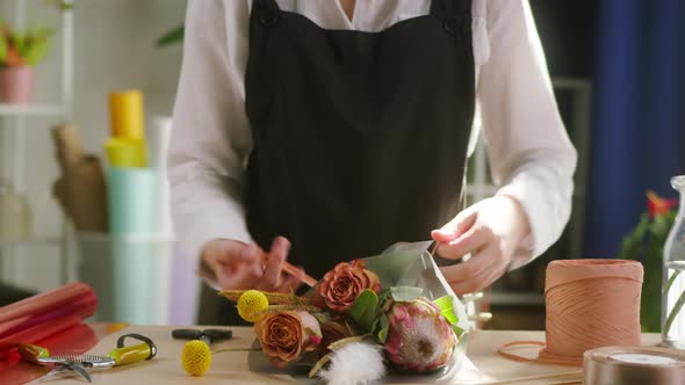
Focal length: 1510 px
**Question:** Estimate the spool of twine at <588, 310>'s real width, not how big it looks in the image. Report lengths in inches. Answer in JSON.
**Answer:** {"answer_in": 5.4}

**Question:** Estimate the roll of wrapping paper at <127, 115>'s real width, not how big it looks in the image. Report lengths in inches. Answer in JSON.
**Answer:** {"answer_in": 3.9}

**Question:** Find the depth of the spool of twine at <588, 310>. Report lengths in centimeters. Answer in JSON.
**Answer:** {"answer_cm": 194.0}

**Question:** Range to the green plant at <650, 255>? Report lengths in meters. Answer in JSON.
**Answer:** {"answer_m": 2.968}

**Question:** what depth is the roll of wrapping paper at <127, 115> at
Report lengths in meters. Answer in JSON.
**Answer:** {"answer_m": 4.409}

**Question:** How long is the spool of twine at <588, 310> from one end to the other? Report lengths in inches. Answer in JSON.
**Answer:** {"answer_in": 7.9}

